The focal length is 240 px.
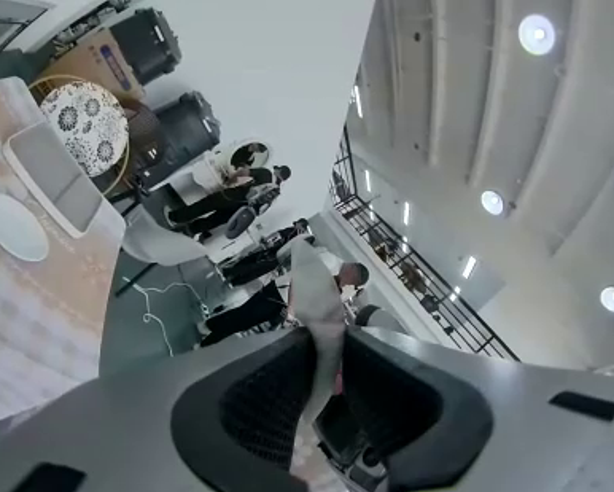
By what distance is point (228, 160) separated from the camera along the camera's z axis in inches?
112.68

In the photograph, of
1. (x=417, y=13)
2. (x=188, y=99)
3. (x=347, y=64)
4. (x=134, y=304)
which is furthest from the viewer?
(x=417, y=13)

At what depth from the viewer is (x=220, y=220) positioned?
2.92 meters

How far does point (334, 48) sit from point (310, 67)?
0.41 metres

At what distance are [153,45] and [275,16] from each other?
1396mm

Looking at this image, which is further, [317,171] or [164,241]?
[317,171]

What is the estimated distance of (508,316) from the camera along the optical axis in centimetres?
434.0

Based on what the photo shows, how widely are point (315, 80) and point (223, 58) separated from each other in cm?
118.5

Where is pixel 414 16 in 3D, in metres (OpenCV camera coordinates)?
(2.265, -4.828, 3.466)

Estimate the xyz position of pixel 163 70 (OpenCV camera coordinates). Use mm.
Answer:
(-1197, -1372, 1488)

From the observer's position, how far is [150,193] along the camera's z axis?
2.18 metres

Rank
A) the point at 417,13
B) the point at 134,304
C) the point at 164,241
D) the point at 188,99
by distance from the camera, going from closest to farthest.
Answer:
the point at 164,241 < the point at 134,304 < the point at 188,99 < the point at 417,13

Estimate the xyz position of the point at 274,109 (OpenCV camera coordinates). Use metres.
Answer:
(-0.420, -1.672, 2.656)

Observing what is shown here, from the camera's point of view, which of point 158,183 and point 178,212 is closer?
point 158,183

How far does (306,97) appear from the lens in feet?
8.99

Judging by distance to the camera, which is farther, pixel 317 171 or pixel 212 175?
pixel 317 171

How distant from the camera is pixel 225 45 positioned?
6.196 ft

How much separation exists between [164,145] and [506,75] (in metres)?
5.49

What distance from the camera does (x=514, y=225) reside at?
14.669ft

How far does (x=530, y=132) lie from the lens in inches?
125.31

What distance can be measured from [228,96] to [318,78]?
1.18m

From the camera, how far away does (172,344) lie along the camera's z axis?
160.5 centimetres

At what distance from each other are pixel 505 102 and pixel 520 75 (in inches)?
25.78
